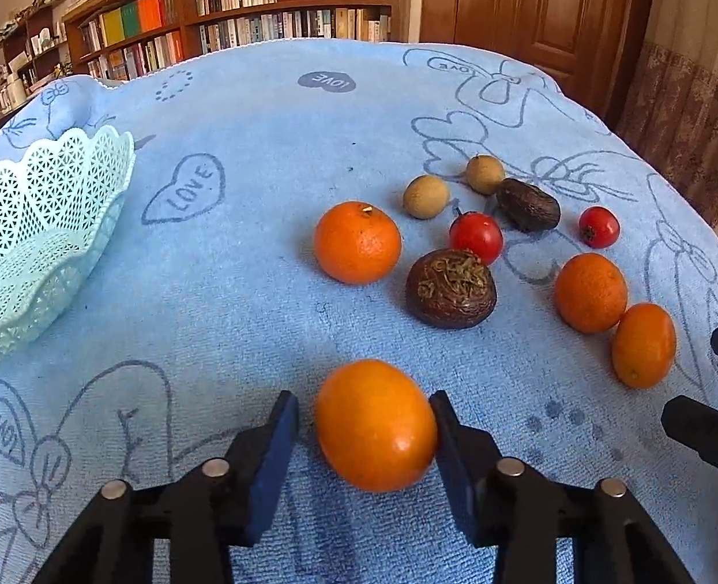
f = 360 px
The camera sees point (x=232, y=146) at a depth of 24.8 cm.
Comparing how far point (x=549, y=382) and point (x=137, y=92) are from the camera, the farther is point (x=137, y=92).
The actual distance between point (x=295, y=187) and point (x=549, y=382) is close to 18.0 cm.
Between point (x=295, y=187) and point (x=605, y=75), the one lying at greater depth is point (x=605, y=75).
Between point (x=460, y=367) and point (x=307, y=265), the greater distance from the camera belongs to point (x=307, y=265).
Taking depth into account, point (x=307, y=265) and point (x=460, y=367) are 8.7 cm apart.
